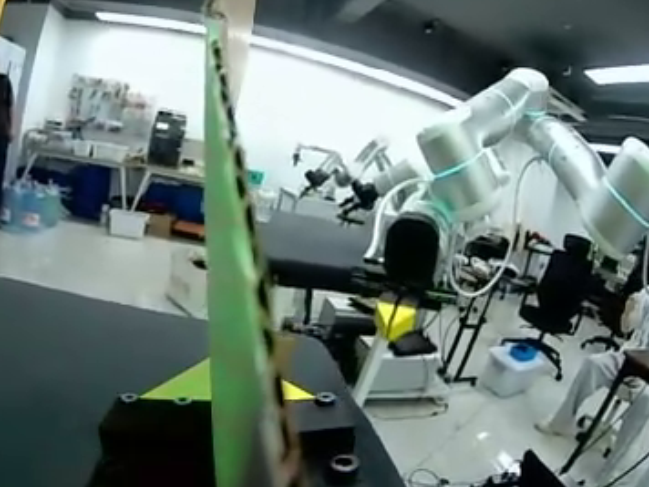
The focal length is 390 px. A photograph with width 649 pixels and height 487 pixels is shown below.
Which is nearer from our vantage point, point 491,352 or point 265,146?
point 491,352

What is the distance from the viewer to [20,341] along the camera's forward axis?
15.99 inches

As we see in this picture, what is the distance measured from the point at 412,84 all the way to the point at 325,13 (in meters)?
1.584

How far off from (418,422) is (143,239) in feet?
10.280

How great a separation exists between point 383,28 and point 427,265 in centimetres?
483.8

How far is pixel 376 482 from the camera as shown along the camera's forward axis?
1.263ft

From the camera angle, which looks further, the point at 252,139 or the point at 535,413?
the point at 252,139

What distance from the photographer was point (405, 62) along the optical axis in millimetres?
4576

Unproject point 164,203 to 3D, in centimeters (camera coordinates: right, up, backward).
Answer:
(-180.4, 45.6, -409.9)

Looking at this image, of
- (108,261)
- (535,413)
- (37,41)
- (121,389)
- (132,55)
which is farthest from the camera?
(132,55)

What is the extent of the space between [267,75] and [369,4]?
5.188ft

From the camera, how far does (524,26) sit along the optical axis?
3.569 metres

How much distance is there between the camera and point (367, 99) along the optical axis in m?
4.884

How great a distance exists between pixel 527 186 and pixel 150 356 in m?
5.939

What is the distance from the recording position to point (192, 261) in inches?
89.29

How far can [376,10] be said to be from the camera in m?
4.296

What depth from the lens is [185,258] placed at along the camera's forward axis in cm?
231.5

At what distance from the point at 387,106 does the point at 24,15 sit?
489.8cm

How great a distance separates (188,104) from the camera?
4216 millimetres

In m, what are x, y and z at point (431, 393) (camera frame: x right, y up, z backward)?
(0.618, -0.806, -1.955)

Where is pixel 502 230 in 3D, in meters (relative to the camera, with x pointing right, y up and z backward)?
(2.637, 0.148, -5.236)

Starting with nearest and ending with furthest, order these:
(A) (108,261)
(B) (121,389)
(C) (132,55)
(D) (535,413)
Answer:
(B) (121,389) < (D) (535,413) < (A) (108,261) < (C) (132,55)

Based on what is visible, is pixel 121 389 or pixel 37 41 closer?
pixel 121 389
